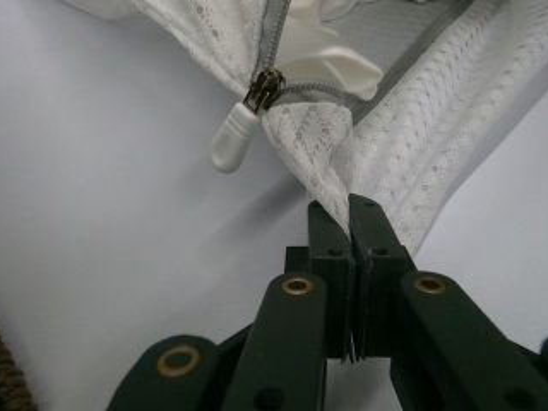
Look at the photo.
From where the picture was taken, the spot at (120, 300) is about 11.2 cm away.
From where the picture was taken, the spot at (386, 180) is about 11.1 cm away.
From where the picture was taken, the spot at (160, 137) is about 14.6 cm away.
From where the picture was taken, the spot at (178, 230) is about 12.3 cm away.
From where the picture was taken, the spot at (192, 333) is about 10.4 cm away.
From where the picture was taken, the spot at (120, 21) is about 18.8 cm away.
